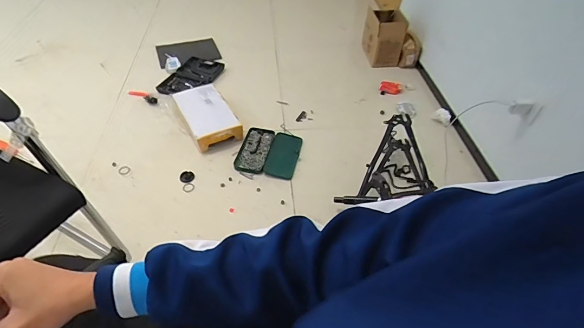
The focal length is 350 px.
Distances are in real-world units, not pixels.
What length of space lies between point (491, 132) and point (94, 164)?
4.950ft

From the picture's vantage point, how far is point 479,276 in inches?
9.14

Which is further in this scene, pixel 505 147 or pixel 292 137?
pixel 292 137

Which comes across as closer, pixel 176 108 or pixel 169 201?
pixel 169 201

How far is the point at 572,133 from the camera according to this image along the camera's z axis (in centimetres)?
122.6

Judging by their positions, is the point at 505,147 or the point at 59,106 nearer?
the point at 505,147

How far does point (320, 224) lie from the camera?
1282 millimetres

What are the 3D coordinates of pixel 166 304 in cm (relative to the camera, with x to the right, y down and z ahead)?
(-13.2, 14.8, 36.7)

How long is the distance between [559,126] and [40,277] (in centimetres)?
148.6

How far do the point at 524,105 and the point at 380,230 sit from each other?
44.58 inches

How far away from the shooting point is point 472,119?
1.302 m

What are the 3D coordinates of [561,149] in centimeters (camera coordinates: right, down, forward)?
(97.8, -5.4, 127.0)

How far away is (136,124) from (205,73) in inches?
17.74

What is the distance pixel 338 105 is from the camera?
5.530 feet

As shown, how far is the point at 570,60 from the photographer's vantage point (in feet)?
3.343

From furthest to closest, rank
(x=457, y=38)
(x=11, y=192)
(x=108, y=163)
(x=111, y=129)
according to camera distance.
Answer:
(x=111, y=129) > (x=108, y=163) > (x=457, y=38) > (x=11, y=192)

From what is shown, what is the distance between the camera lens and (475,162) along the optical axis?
56.86 inches

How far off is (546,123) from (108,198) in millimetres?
1558

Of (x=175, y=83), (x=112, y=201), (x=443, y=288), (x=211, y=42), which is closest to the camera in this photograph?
(x=443, y=288)

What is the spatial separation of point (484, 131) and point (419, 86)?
0.627 metres

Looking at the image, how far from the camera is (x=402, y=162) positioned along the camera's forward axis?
1.432 metres

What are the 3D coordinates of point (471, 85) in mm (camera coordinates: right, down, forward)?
(611, -269, 1193)

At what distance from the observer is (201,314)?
37.5 centimetres
